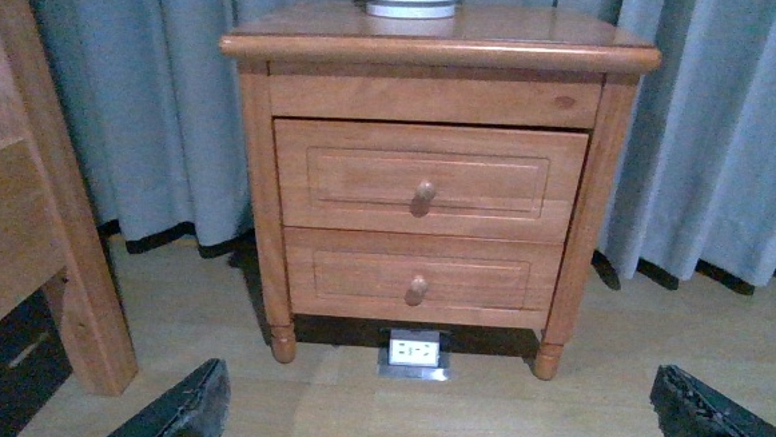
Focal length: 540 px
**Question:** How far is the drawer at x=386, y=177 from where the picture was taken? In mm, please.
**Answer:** approx. 641 mm

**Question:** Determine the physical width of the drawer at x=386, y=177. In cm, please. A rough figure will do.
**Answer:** approx. 13 cm

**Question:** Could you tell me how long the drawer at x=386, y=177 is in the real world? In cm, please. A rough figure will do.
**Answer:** approx. 36 cm

